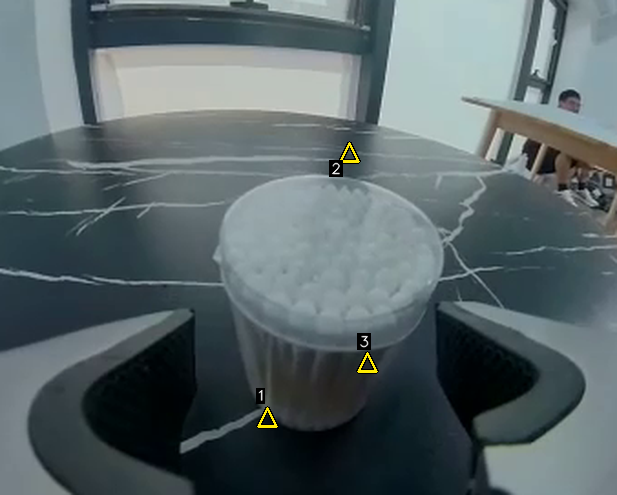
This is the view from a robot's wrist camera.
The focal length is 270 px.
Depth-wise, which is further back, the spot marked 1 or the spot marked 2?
The spot marked 2.
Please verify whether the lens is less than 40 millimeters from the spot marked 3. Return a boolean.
False
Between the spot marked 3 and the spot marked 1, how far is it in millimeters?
45 millimeters.
